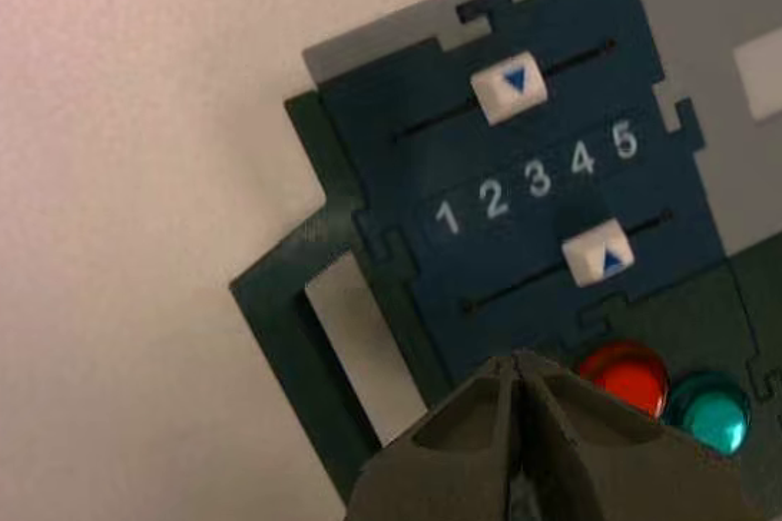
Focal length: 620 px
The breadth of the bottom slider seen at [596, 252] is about 2.0cm.
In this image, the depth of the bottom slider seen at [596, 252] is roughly 18.4cm.
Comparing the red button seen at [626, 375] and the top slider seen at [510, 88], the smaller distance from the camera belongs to the top slider.
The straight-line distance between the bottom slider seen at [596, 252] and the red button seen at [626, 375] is 4.2cm.
